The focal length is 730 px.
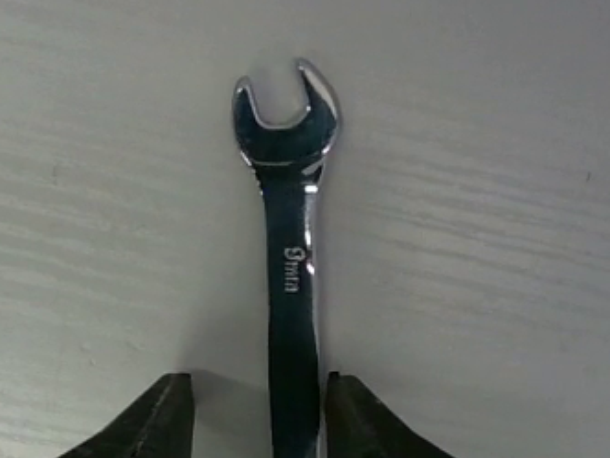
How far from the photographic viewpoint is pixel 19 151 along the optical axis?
0.14 meters

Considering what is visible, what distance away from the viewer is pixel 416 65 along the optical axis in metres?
0.14

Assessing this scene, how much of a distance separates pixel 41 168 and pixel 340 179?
0.06m

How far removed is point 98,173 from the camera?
0.455ft

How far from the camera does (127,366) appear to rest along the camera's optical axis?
14.4 centimetres

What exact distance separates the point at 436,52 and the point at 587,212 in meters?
0.04

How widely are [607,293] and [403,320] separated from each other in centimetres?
4.1

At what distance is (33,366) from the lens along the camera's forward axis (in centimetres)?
14.3

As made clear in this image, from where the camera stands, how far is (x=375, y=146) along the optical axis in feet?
0.46

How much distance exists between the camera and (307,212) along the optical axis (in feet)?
0.46

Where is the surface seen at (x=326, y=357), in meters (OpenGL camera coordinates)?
(0.004, -0.026, -0.146)

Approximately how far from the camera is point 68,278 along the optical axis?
14.1 centimetres

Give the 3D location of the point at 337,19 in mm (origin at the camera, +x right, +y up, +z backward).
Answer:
(6, 38, -137)

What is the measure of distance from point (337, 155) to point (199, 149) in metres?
0.03

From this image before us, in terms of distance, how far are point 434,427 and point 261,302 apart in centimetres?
4.5

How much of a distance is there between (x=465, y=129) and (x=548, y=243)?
0.03 m

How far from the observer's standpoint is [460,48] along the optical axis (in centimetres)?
13.9

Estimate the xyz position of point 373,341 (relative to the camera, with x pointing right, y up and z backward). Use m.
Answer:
(0.014, -0.023, -0.146)
